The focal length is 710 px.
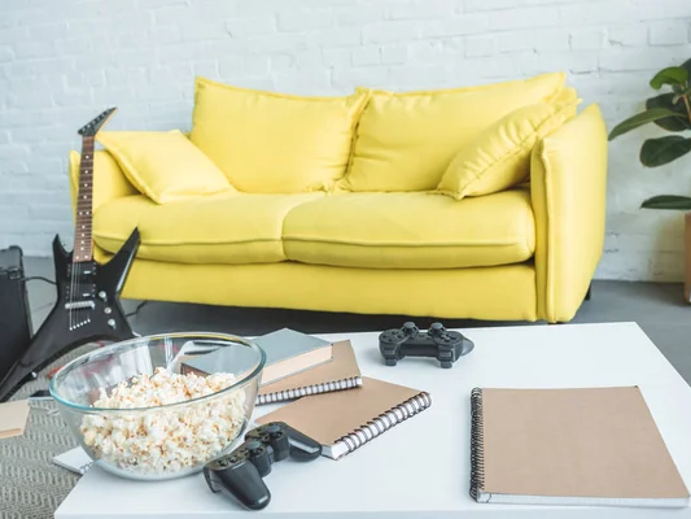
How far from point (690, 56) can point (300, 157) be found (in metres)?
1.46

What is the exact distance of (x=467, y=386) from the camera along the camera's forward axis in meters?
1.06

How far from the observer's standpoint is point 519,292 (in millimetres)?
1995

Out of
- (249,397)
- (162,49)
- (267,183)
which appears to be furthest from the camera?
(162,49)

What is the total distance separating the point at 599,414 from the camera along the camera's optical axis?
0.92m

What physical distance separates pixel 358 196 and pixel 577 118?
72 centimetres

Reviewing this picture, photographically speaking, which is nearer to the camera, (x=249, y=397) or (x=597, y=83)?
(x=249, y=397)

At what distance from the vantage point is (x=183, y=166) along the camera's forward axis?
2.58 m

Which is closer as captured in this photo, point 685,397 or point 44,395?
point 685,397

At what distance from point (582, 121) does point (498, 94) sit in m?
0.36

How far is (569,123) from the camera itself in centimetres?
210

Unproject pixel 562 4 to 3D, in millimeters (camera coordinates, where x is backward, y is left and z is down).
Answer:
(-2717, -819, -964)

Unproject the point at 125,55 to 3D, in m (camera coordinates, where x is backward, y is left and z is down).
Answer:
(-3.42, 1.06, -0.99)

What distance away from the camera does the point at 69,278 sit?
6.79 ft

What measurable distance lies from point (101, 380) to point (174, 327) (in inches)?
61.3

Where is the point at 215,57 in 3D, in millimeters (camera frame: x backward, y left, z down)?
(-3253, 594, -924)

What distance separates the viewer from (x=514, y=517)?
73 cm

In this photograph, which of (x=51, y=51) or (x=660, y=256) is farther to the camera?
(x=51, y=51)

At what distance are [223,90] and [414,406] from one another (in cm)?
219

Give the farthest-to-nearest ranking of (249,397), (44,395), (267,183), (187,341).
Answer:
(267,183), (44,395), (187,341), (249,397)

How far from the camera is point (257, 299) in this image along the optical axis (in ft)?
7.55

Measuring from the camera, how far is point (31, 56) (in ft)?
11.8

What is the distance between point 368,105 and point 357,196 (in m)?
0.51
